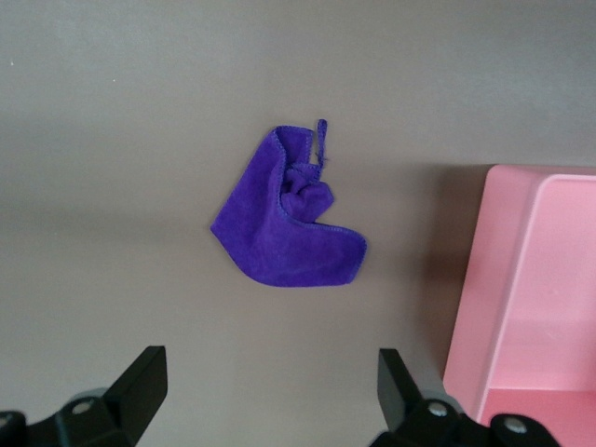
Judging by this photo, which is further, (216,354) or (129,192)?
(216,354)

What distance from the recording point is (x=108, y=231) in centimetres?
40.5

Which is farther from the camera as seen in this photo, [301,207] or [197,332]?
[197,332]

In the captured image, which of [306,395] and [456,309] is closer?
[456,309]

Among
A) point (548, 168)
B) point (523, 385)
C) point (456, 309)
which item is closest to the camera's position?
point (548, 168)

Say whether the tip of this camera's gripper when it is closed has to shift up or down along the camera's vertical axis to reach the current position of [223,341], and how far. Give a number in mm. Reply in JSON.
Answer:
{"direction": "down", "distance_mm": 87}

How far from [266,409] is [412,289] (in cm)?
25.8

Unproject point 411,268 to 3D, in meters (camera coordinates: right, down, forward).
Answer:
(0.131, 0.052, 0.425)

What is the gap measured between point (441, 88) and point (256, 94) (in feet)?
0.611

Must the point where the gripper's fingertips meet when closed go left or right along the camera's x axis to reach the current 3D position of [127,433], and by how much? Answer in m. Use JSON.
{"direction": "left", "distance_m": 0.045}

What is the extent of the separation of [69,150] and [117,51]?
115mm

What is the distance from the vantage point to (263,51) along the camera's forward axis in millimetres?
347

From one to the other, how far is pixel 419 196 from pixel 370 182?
0.058m

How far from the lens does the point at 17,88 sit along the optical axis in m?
0.355

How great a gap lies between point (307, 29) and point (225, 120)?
11.8 cm

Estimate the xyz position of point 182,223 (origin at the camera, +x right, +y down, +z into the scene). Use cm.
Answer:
(-13.2, -0.1, 40.4)

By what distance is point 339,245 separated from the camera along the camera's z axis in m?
0.401

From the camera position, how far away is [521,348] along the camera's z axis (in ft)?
1.516

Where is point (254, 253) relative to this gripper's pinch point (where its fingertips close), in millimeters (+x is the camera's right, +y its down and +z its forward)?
(-39, -28, 228)

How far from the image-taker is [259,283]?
16.92 inches

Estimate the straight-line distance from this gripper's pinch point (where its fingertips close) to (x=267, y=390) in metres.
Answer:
0.357

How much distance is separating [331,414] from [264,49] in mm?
464

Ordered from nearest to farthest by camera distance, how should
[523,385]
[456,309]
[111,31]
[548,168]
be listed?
[111,31], [548,168], [456,309], [523,385]

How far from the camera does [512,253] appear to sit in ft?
1.072

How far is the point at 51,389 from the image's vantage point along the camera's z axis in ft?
1.562

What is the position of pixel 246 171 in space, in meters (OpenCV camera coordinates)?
(-0.057, -0.056, 0.380)

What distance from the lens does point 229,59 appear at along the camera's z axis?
0.349 metres
